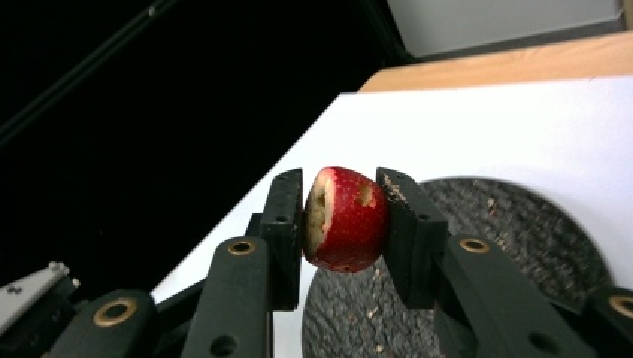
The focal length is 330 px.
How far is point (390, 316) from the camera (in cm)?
24.0
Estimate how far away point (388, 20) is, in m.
1.483
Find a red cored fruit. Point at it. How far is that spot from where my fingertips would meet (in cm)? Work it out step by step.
Where the fingertips would meet: at (341, 197), depth ≈ 11.2 cm
Red cored fruit: at (345, 220), depth ≈ 8.6 cm
Ahead = object depth − fingertip depth = 8.6 − 11.2 = -2.6 cm
Right of the fingertips ≈ -0.1 cm
Down from the fingertips ≈ 0.4 cm
Distance = √(ahead² + right² + down²) = √((-2.6)² + (-0.1)² + 0.4²) = 2.6 cm
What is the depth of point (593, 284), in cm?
16.9
